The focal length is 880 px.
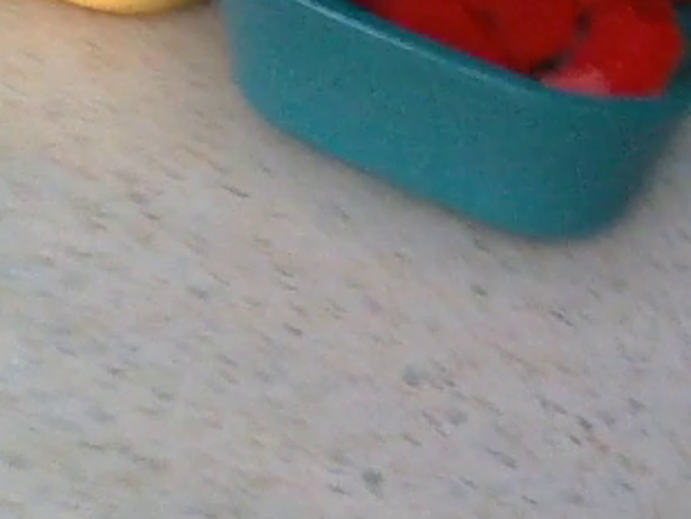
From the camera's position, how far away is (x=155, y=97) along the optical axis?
297 millimetres

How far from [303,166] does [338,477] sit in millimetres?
106

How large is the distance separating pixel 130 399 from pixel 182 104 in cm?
10.9

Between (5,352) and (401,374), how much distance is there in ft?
0.326

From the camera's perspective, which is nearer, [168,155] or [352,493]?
[352,493]

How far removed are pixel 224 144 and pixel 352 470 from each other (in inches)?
4.66

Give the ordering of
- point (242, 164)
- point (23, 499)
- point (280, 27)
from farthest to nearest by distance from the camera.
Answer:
point (242, 164) > point (280, 27) > point (23, 499)

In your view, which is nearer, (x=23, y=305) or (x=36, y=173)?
(x=23, y=305)

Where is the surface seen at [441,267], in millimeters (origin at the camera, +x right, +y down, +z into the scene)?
(29, 2, 258)

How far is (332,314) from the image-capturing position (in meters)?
0.245

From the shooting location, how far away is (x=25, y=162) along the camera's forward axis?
10.85 inches

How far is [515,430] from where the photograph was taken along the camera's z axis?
224 mm

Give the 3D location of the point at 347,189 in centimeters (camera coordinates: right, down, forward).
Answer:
(0.1, -2.1, 27.5)

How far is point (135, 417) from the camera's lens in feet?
0.731

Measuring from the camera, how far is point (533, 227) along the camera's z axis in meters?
0.251

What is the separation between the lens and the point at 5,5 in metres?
0.321

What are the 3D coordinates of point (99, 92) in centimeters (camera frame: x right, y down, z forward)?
(-7.6, -5.2, 29.7)

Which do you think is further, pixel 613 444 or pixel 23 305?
pixel 23 305

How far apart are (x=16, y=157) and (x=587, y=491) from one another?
0.622ft

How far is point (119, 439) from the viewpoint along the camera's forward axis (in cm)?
21.9

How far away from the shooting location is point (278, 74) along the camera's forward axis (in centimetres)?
25.2

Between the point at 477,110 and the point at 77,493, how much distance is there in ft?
0.431

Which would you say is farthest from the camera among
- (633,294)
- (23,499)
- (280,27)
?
(633,294)
